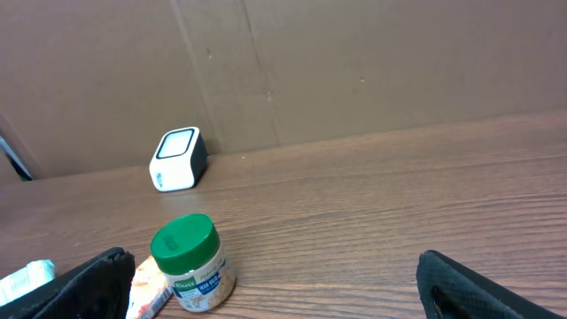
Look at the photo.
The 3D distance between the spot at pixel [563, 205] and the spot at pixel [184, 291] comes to 42 cm.
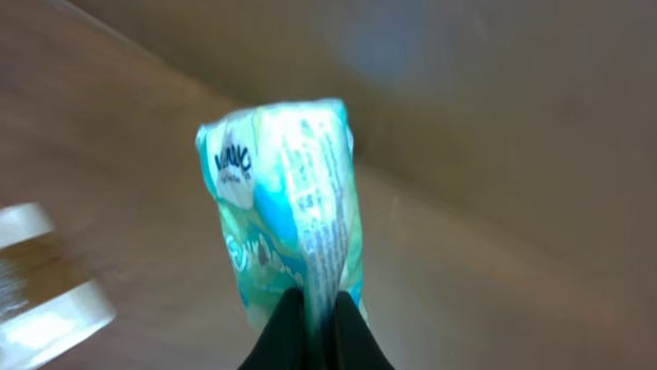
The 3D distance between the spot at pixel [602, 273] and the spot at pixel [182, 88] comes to 58 cm.
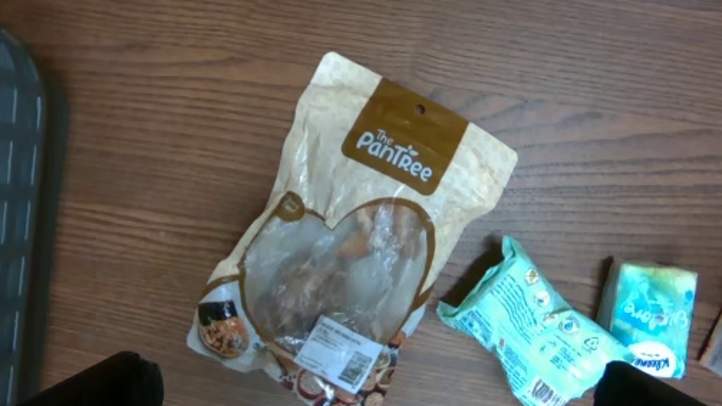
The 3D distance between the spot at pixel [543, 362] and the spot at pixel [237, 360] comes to 20 cm.
